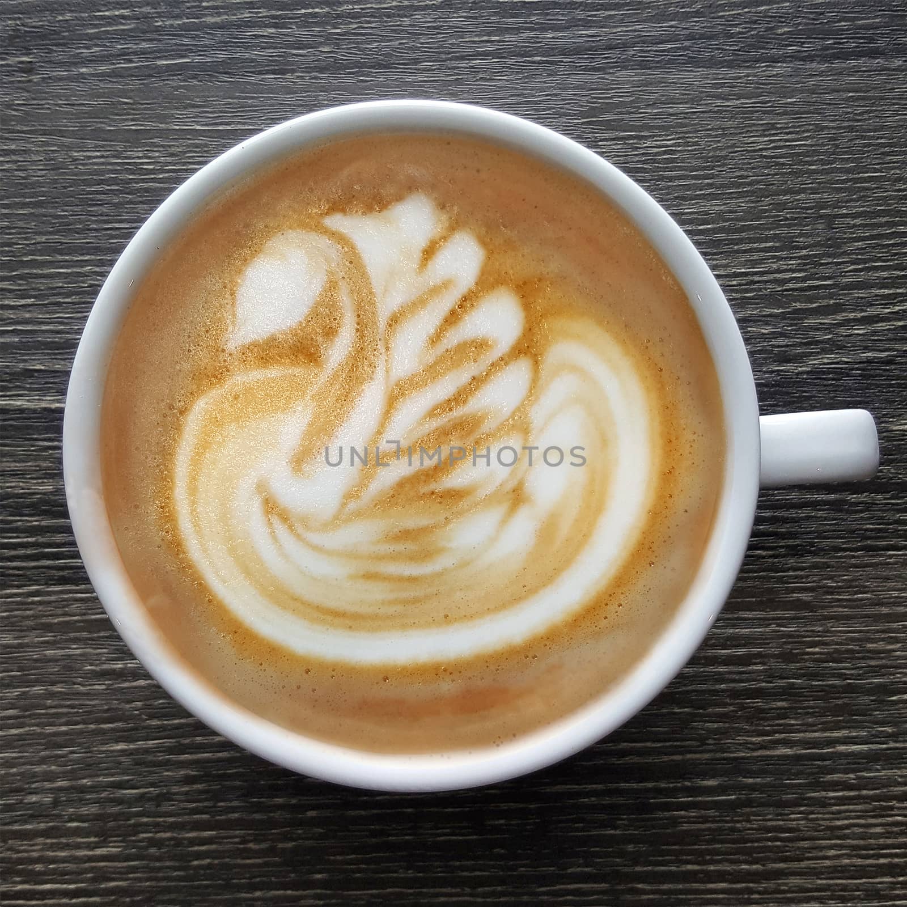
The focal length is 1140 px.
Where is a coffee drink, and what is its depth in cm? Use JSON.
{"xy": [410, 442], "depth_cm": 17.4}
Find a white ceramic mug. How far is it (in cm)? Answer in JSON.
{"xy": [722, 552], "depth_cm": 17.3}
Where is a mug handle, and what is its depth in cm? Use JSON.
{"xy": [817, 447], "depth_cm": 17.4}
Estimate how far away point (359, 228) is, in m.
0.175
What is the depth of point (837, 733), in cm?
20.4
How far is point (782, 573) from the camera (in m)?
0.204
